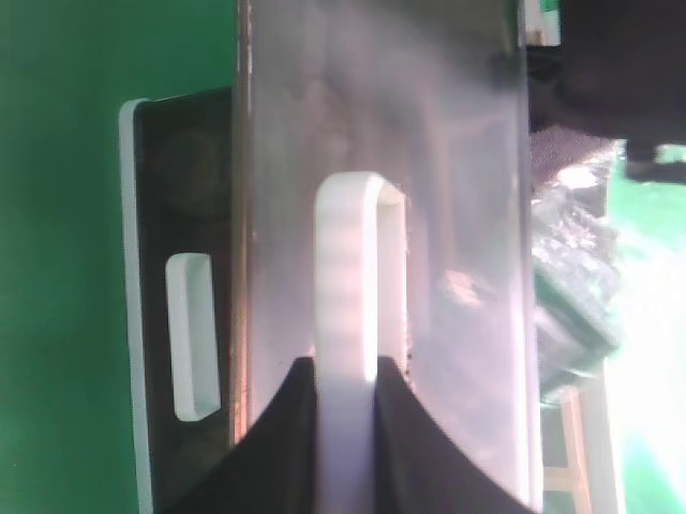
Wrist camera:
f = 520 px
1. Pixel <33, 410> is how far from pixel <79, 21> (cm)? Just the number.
24.5
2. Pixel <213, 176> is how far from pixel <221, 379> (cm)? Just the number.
13.3
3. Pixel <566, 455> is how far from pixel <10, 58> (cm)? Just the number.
37.2
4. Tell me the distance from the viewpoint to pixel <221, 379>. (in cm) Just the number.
33.8
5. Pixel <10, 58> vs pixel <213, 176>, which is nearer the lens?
pixel <10, 58>
